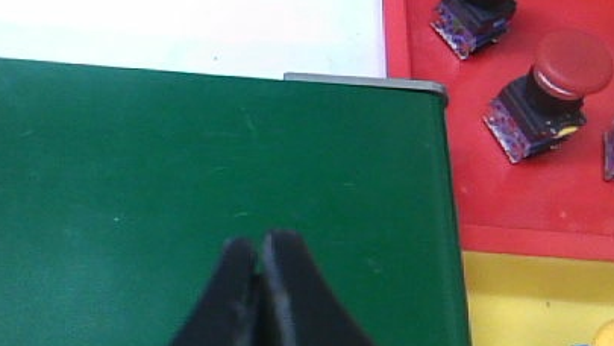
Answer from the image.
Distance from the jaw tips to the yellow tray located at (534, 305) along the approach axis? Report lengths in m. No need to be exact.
0.21 m

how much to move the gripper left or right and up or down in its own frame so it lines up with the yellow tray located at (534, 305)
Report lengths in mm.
133 mm right and 158 mm down

